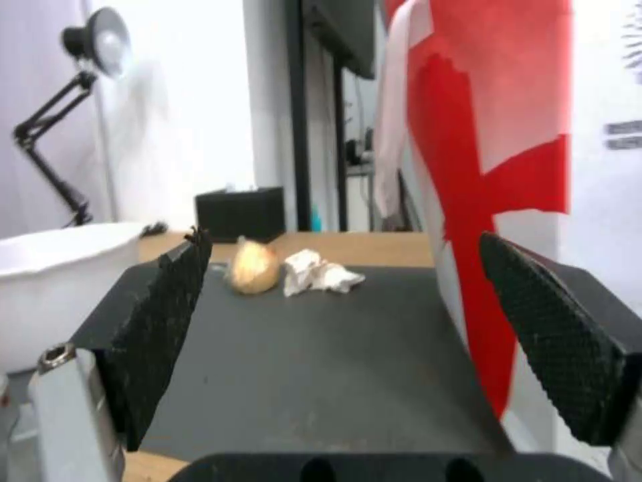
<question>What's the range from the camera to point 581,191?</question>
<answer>172mm</answer>
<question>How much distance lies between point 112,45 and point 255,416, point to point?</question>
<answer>857mm</answer>
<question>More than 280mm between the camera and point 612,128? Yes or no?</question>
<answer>no</answer>
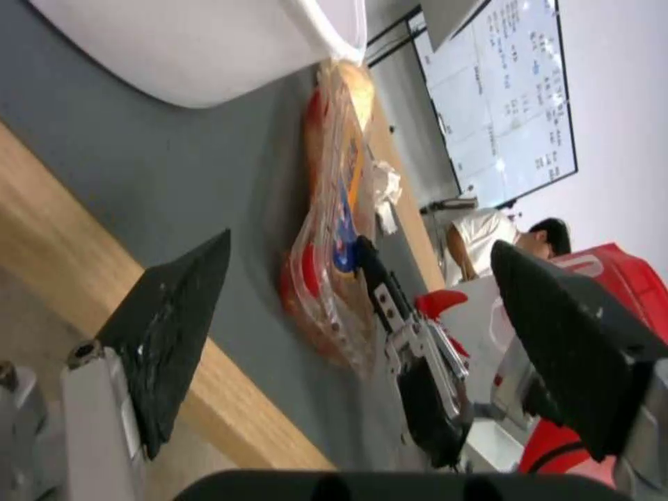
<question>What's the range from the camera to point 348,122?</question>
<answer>296mm</answer>
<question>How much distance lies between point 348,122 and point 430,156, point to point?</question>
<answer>3107mm</answer>
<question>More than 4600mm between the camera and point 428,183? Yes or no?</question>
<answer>no</answer>
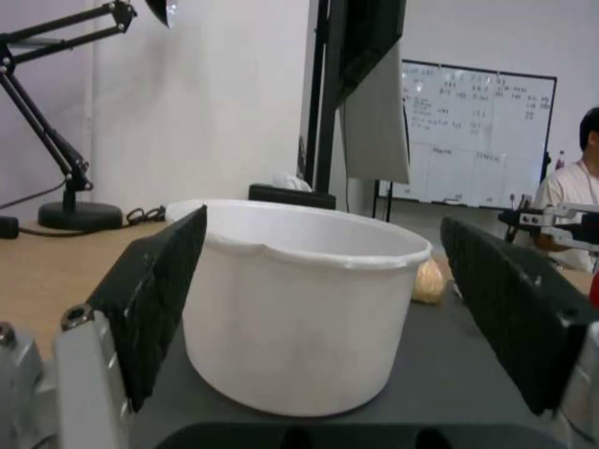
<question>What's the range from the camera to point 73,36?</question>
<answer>727mm</answer>
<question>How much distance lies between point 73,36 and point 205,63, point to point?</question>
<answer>312mm</answer>
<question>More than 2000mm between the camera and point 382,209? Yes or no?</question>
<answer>yes</answer>
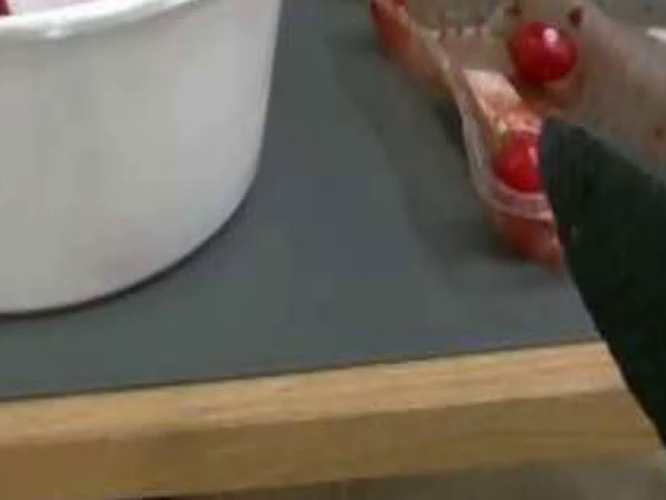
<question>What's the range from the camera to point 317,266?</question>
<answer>307mm</answer>
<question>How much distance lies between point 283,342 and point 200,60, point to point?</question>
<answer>80mm</answer>
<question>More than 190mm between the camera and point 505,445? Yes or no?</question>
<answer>yes</answer>
